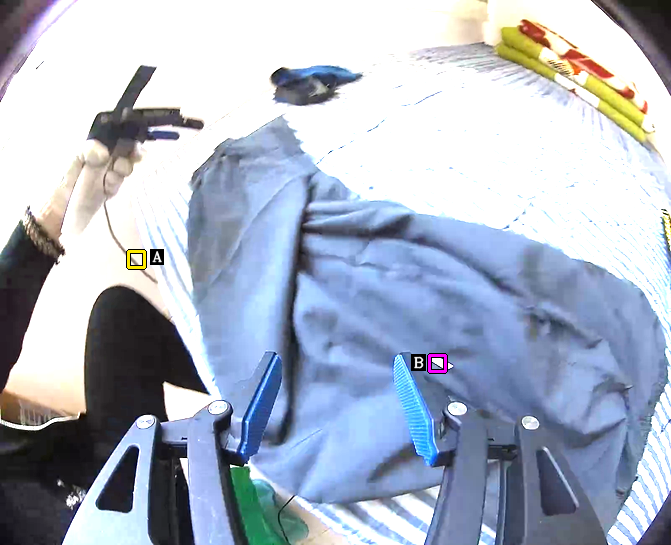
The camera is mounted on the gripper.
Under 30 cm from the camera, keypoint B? Yes.
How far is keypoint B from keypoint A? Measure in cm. 81.0 cm.
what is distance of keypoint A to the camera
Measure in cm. 60.1 cm.
